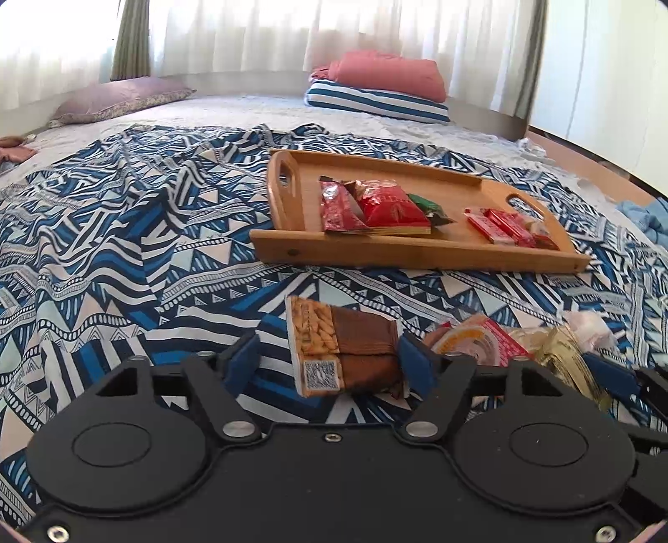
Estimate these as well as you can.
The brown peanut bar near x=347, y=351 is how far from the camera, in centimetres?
That's 13.6 centimetres.
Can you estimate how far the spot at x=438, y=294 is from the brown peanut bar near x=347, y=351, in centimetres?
Close to 11.8 centimetres.
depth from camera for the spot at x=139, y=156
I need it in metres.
0.429 metres.
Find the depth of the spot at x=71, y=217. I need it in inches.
9.9 inches, roughly.
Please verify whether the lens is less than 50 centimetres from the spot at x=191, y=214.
yes
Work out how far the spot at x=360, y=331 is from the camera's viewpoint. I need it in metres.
Close to 0.143 metres.
